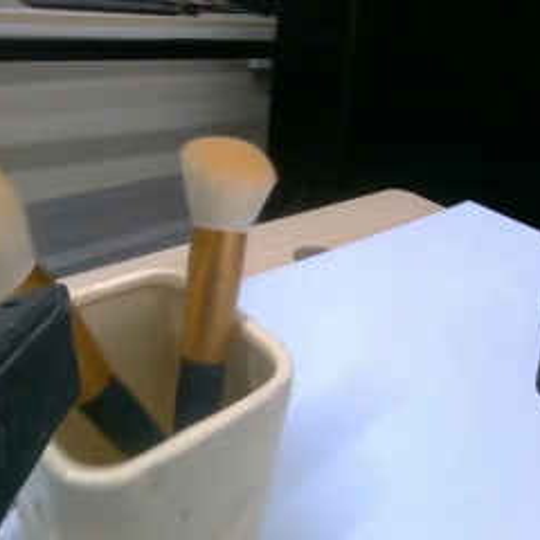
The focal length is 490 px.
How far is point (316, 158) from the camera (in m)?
1.457
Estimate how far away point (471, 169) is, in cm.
112.8
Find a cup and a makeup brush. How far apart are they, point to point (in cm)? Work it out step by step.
Cup: at (178, 491), depth ≈ 13.4 cm
Makeup brush: at (226, 165), depth ≈ 17.4 cm
Offset across the image ≈ 9.9 cm
Depth offset = 17.4 - 13.4 = 4.0 cm
Straight-line distance = √(offset across the image² + depth offset²) = √(9.9² + 4.0²) = 10.7 cm
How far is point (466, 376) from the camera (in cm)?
32.9
